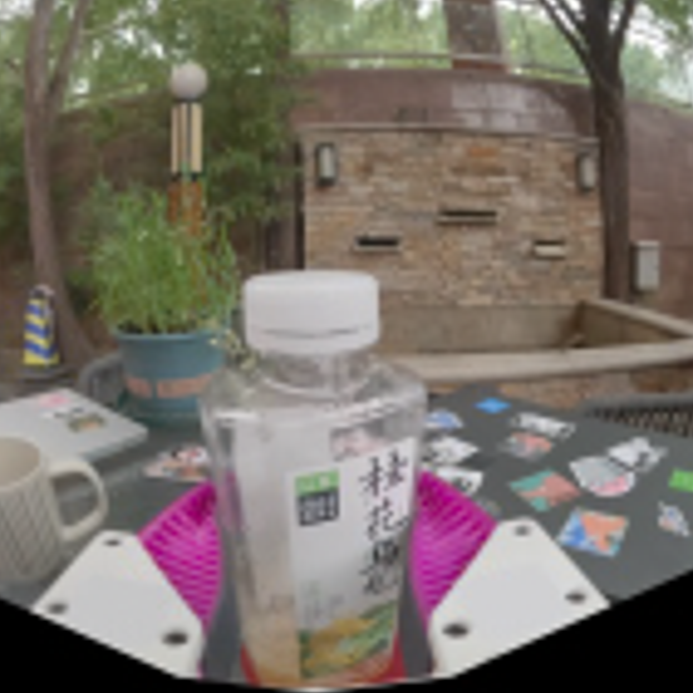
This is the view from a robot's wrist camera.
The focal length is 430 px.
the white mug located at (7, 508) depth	0.5 feet.
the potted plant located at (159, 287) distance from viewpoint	1.5 feet.
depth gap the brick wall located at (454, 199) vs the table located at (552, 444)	9.0 feet.
